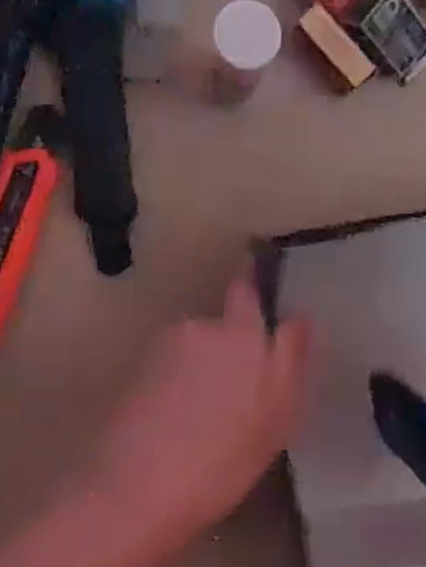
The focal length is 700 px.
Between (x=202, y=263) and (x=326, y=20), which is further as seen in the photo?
(x=202, y=263)

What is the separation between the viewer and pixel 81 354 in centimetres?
42.1

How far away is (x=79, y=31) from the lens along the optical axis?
1.290ft

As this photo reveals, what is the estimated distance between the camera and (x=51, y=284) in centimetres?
41.8

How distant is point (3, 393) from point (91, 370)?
0.051m

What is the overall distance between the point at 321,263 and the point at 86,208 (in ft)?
0.475

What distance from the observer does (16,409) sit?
16.31 inches

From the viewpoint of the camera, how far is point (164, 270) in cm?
42.3

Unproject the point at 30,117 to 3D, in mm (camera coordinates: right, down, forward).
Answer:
(-103, -95, 405)

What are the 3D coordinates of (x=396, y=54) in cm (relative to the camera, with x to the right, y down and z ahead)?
(10.3, -12.9, 38.7)

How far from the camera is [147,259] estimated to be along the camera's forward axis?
423mm

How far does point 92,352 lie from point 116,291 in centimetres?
3.9

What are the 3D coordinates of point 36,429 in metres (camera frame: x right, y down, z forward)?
(-0.102, 0.085, 0.416)

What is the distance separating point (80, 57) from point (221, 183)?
0.349ft

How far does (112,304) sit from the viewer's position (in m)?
0.424

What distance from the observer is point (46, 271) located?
41.9cm

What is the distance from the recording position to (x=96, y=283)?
0.422 metres

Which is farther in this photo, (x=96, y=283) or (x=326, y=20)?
(x=96, y=283)

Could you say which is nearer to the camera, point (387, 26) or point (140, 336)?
point (387, 26)

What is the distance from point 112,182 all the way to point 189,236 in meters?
0.055

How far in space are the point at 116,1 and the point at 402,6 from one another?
156 mm
